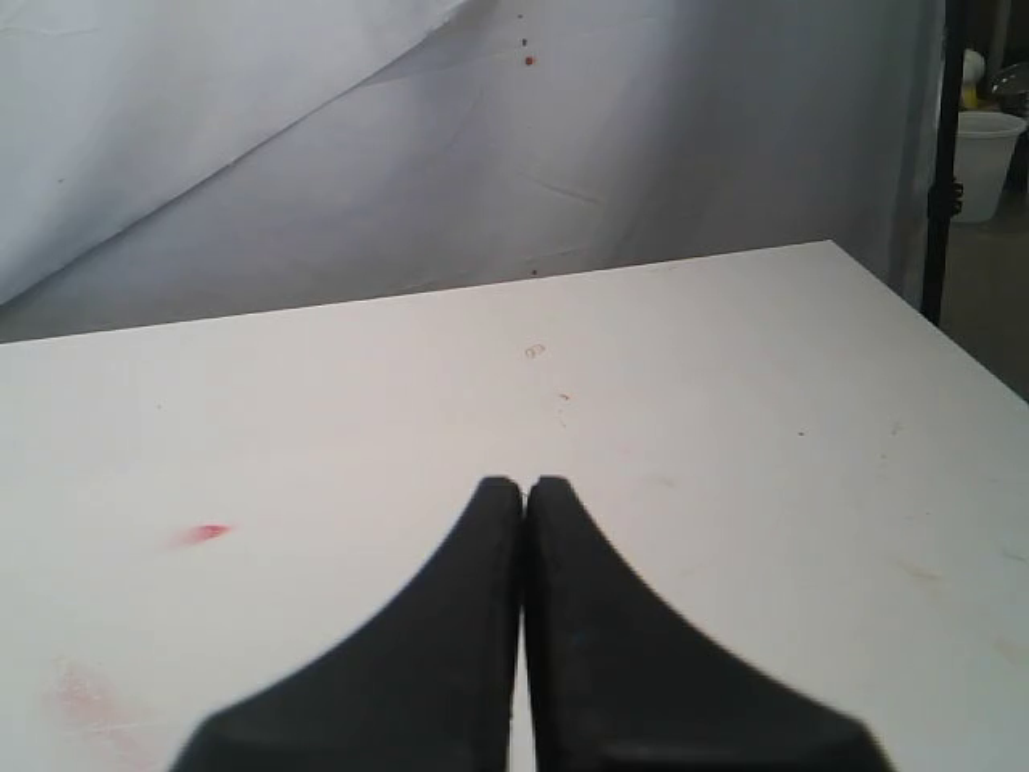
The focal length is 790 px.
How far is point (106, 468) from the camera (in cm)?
50.7
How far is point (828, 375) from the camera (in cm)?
51.6
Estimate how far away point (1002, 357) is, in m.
1.826
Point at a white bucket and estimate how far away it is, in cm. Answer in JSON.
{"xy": [988, 135], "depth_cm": 241.5}
